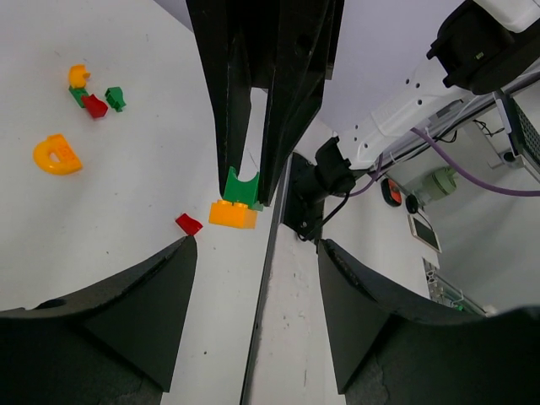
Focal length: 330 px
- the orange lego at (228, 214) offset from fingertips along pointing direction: 0.9 cm
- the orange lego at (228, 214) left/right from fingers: left by 1.2 cm
